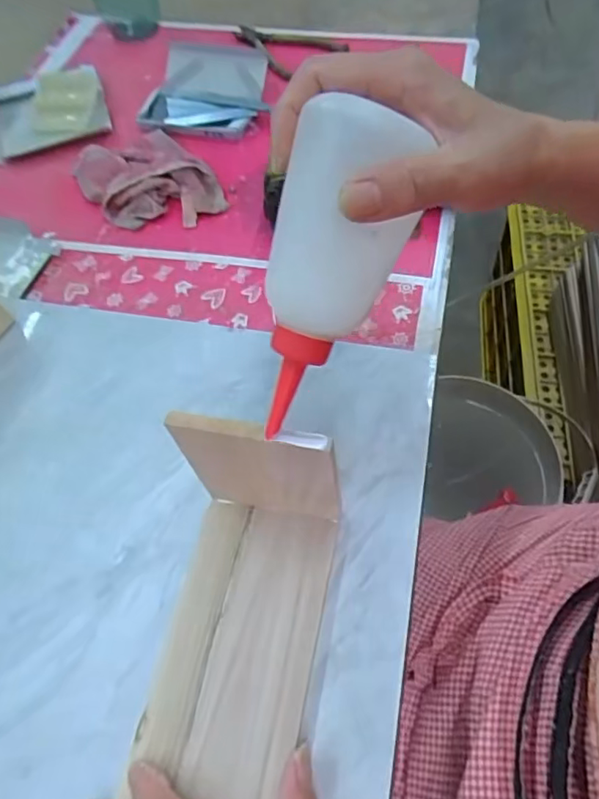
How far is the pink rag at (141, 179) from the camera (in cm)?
58.9
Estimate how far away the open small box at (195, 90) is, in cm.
66.3
